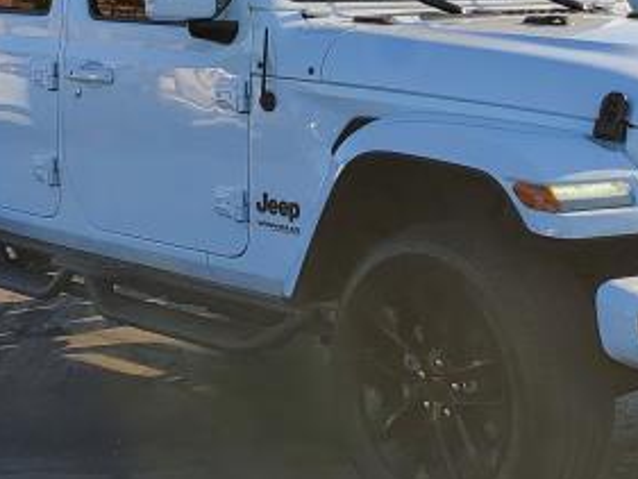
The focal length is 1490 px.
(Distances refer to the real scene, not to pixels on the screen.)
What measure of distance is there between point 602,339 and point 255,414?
2.10 meters

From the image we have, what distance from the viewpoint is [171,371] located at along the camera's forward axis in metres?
5.97

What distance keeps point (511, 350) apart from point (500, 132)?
1.81ft

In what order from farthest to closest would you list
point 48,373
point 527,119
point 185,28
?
point 48,373, point 185,28, point 527,119

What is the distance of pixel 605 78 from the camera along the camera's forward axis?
3.67 meters

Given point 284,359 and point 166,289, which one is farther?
point 284,359

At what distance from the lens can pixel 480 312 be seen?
3.77 meters

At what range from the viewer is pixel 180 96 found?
4697 mm

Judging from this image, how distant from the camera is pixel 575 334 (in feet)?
12.1

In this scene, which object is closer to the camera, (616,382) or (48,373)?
(616,382)

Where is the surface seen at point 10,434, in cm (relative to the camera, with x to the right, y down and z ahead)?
(-105, 66, 517)

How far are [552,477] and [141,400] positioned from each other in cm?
223

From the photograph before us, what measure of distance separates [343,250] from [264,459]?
0.87m

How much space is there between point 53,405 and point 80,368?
20.5 inches

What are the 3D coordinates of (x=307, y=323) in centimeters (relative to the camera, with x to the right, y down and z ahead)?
(-3, 25, 442)

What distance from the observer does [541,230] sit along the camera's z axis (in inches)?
140

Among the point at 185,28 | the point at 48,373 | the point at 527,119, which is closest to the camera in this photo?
the point at 527,119

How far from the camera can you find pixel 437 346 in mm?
4021

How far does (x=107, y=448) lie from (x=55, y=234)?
824mm

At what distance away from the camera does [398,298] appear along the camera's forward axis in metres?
4.07

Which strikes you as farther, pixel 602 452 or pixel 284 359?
pixel 284 359

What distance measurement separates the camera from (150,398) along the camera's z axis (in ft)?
18.4

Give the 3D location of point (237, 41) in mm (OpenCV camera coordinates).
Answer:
(-246, -595, 4508)
